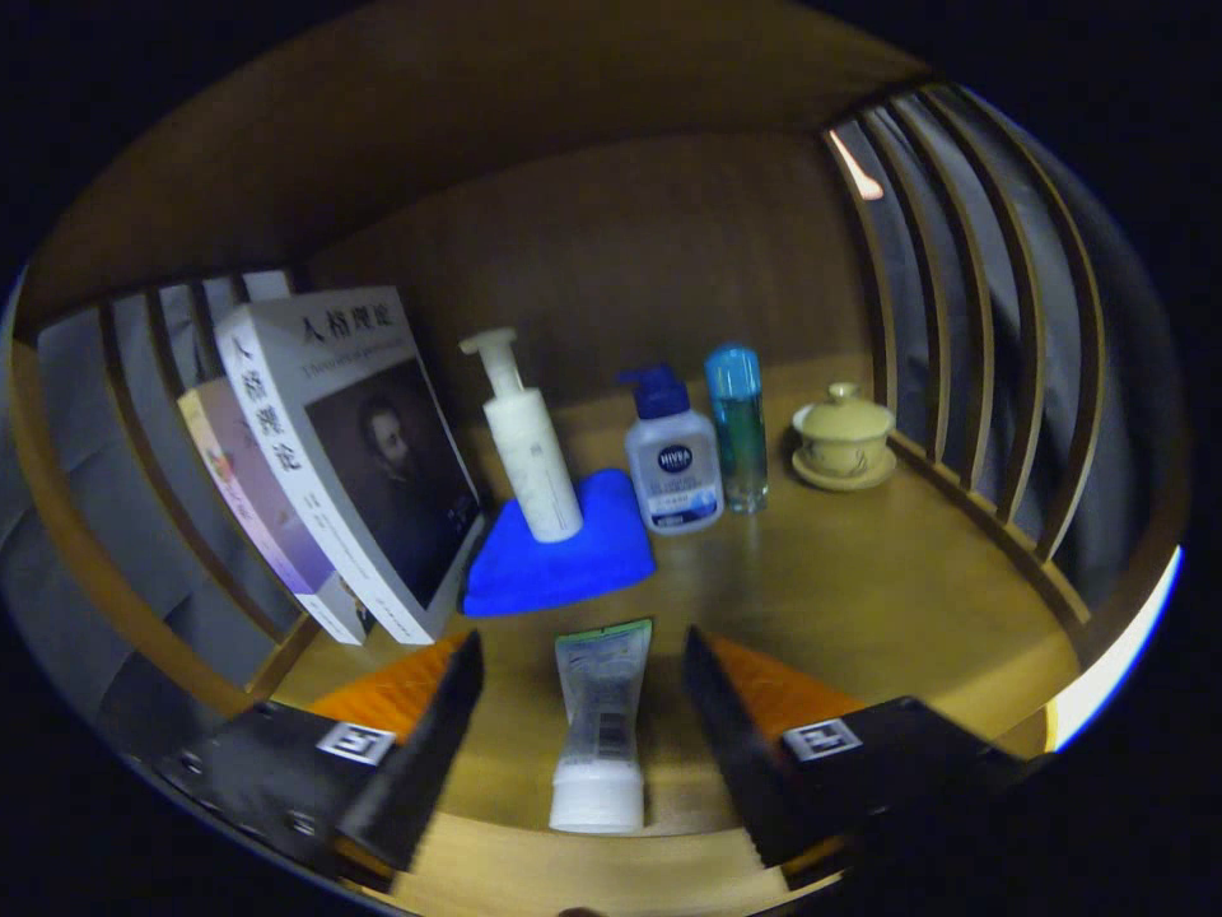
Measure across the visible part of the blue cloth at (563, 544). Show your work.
Actual size ≈ 13.1 cm
Edges: (469, 574), (641, 520)
Apparent size = √((641 - 469)² + (574 - 520)²) = 180 px
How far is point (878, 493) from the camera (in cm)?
27.9
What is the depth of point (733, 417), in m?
0.264
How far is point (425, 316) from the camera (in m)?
0.331
